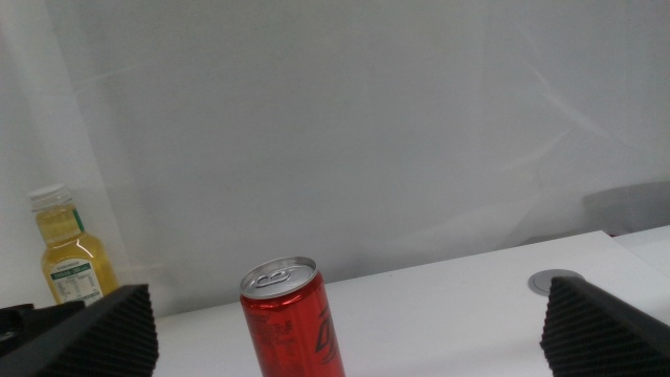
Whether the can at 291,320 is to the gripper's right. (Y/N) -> N
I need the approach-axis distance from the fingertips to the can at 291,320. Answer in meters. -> 0.148
